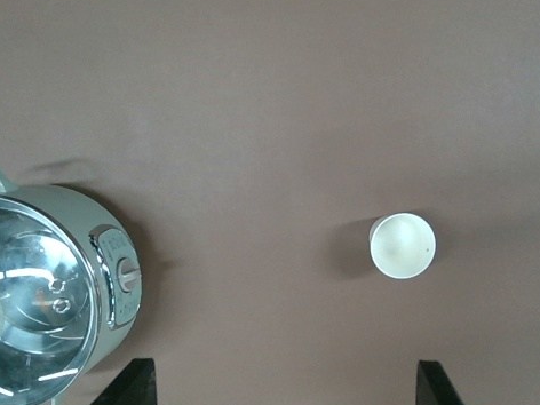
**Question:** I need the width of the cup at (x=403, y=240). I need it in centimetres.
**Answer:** About 7.6 cm.

